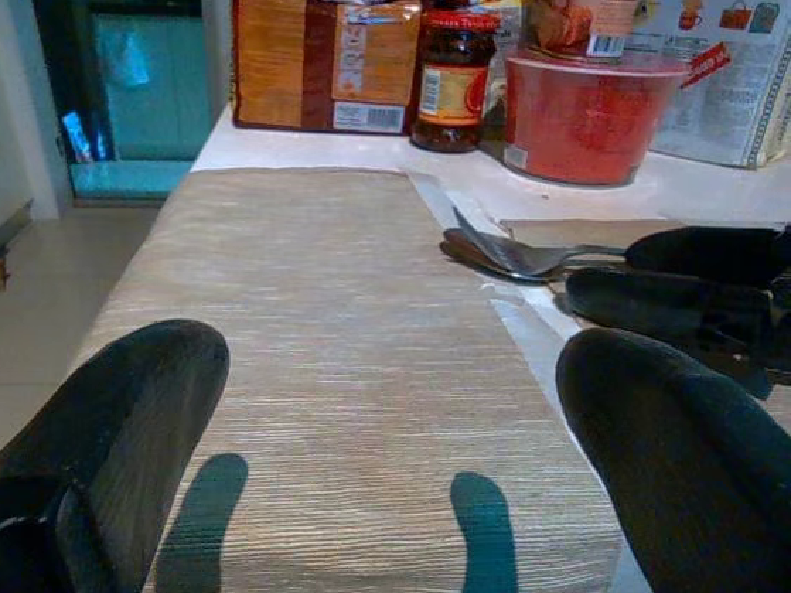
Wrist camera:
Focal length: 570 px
**Question:** I'm curious how wide the jar at (459, 45) is. A rough figure will do. Tell me briefly.
**Answer:** Something like 5 cm.

**Question:** Actual length of the jar at (459, 45), please. A rough figure will do. Answer in a sentence.
**Answer:** I make the jar at (459, 45) about 11 cm.

